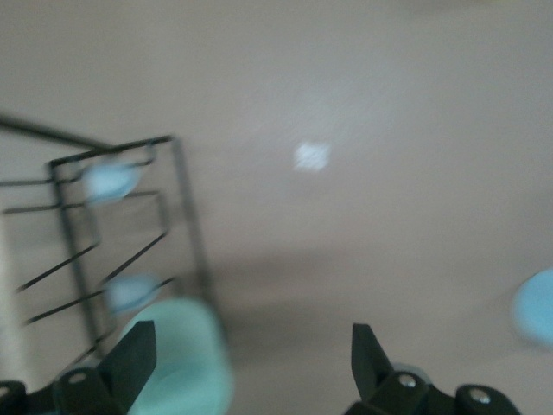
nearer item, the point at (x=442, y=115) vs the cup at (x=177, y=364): cup at (x=177, y=364)
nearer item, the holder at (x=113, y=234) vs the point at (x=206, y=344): point at (x=206, y=344)
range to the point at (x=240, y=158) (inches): 13
